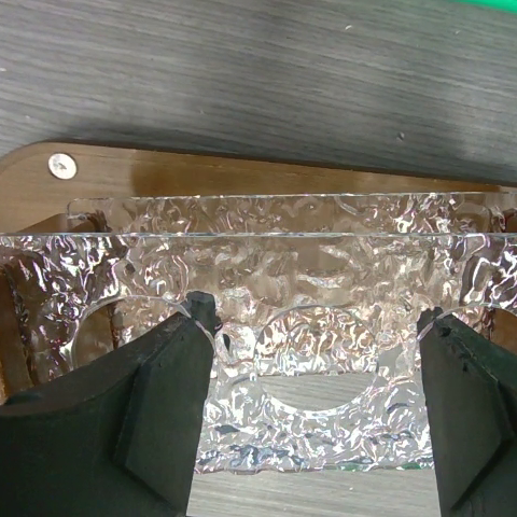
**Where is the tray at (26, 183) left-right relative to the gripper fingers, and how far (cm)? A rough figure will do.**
Left 13 cm

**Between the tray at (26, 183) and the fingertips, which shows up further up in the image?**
The tray at (26, 183)

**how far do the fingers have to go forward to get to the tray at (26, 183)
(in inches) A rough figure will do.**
Approximately 3 in

